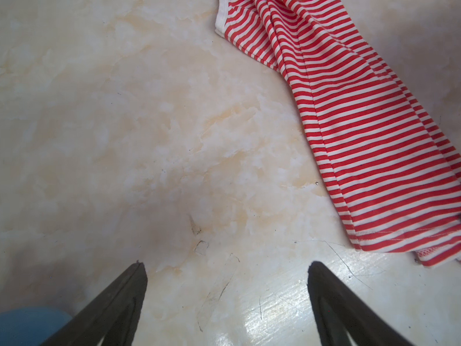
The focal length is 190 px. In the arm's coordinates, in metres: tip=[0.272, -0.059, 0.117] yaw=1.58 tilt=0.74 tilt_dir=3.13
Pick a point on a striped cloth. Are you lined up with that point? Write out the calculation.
Striped cloth: at (401, 183)
Going straight down, the gripper lands at: (222, 251)
Gap right in the image ≈ 0.195 m
Gap up in the image ≈ 0.063 m
Image right, in the arm's axes = (cos(yaw), sin(yaw)) = (cos(1.58), sin(1.58)) = (-0.009, 1.000)
Image up, in the arm's axes = (-sin(yaw), cos(yaw)) = (-1.000, -0.009)
Move = gap right × image right + gap up × image up = 0.195 × (-0.009, 1.000) + 0.063 × (-1.000, -0.009) = (-0.065, 0.194) m
Goal = tip + move = (0.272, -0.059) + (-0.065, 0.194) = (0.207, 0.135) m
Length of the move = √((-0.065)² + 0.194²) = 0.205 m
Lined up (within 0.02 m)? 0.205 ≥ 0.02, so no
